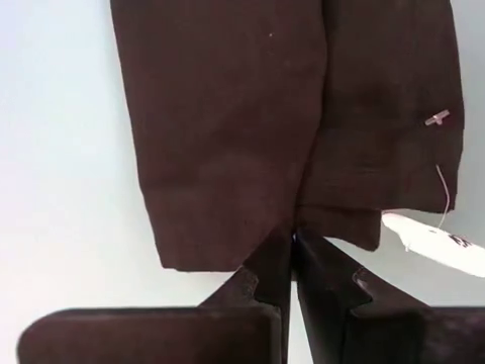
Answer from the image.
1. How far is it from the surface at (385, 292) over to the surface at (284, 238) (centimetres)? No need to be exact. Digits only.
4
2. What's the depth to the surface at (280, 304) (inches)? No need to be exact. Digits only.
2
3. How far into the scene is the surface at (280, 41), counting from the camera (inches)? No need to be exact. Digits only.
6
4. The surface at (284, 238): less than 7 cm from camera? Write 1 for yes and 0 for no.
0
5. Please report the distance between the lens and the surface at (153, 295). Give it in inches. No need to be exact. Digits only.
8
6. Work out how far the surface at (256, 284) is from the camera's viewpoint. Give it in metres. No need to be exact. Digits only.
0.07
